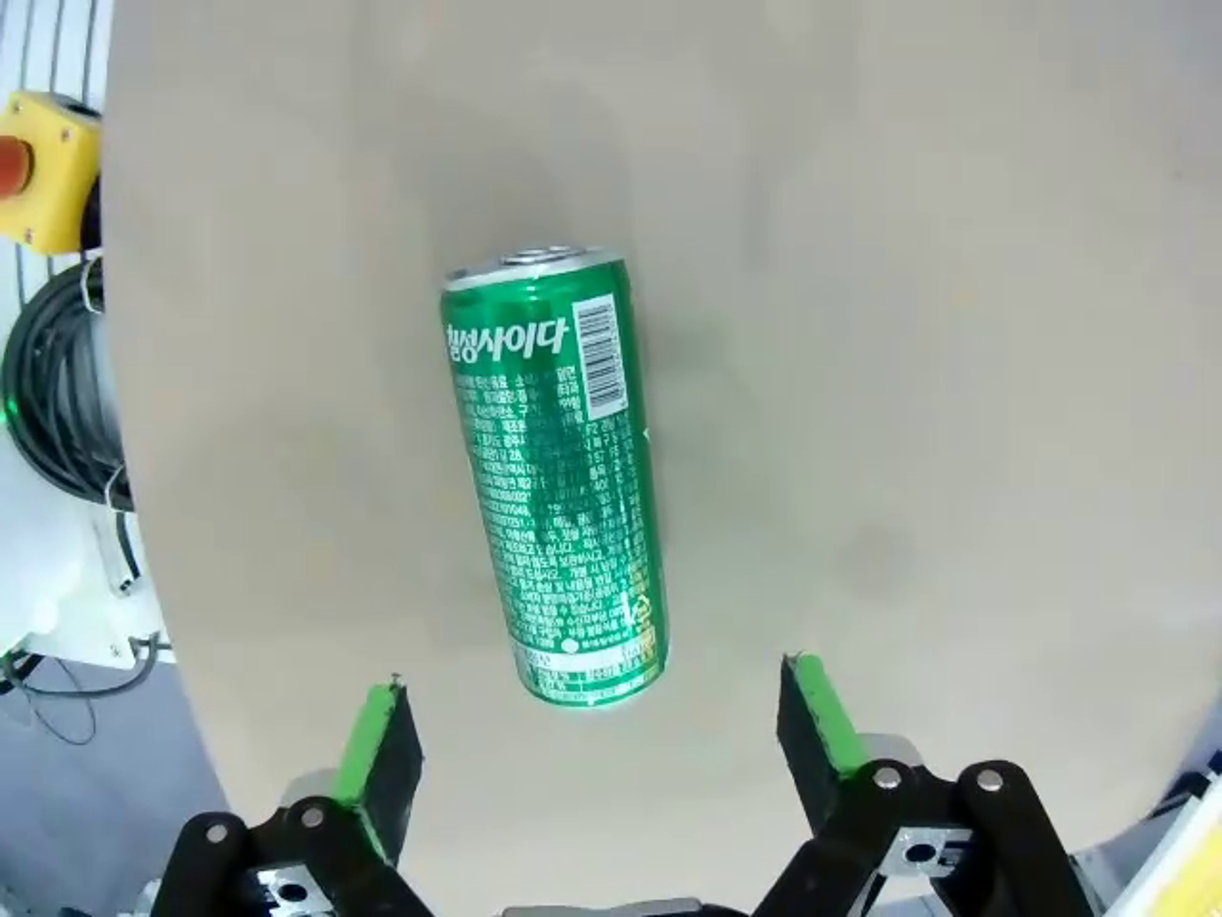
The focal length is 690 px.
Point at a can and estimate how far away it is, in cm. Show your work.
Location: (554, 503)
Endpoints: (475, 492), (651, 465)
Size in the image = sqrt((651 - 475)^2 + (492 - 465)^2) = 178 px
Actual size: about 4.8 cm
Distance from the camera = focal length * actual size / size in the image = 690 * 4.8 / 178 = 18.6 cm
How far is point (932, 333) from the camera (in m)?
0.21
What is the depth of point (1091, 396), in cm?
22.6
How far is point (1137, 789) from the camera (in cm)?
33.0
